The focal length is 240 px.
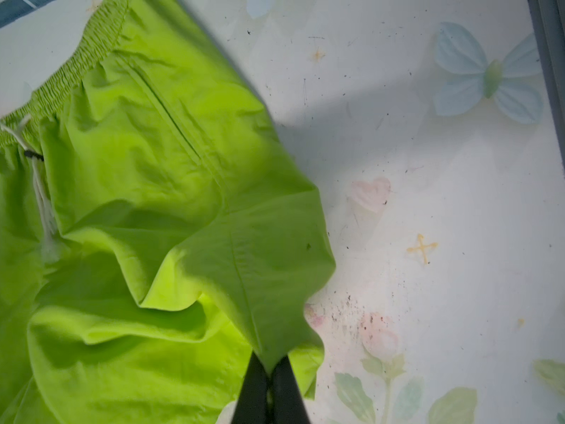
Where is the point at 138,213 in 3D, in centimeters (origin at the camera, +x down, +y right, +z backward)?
(0.2, -16.6, -26.3)

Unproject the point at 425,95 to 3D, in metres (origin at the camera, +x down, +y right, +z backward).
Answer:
(-0.103, 0.135, -0.243)

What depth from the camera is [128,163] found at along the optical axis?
0.273 meters

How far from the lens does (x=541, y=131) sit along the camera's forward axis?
0.744 feet

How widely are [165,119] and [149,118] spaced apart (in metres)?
0.022

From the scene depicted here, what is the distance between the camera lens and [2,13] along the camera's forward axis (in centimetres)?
35.1

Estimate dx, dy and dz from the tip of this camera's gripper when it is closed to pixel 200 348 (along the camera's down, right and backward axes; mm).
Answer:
(69, -71, -128)

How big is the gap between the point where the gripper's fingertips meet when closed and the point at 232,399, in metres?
0.172

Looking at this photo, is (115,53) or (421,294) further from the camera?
(115,53)

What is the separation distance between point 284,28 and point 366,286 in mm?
270

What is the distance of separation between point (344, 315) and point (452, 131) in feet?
0.635

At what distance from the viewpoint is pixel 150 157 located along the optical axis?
272 millimetres

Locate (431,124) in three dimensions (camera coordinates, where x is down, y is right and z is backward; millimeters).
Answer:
(-77, 140, -241)

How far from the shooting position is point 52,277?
0.260 metres

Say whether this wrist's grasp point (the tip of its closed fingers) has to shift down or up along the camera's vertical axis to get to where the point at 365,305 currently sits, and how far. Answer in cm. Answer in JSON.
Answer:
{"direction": "down", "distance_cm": 3.4}

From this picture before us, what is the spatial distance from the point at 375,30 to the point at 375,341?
289mm

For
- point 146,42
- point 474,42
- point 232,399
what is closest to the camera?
point 232,399

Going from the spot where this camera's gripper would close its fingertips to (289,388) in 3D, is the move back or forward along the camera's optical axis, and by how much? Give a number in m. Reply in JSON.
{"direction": "back", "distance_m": 0.022}

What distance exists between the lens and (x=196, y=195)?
0.262 meters

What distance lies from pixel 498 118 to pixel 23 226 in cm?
54.6

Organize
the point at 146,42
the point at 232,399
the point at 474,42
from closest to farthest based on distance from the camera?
1. the point at 232,399
2. the point at 474,42
3. the point at 146,42

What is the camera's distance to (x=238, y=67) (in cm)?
27.3

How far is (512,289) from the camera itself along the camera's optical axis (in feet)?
0.732

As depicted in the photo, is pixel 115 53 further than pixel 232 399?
Yes

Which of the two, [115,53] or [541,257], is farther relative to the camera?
[115,53]

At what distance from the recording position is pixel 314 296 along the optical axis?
9.79 inches

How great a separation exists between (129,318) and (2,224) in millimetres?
251
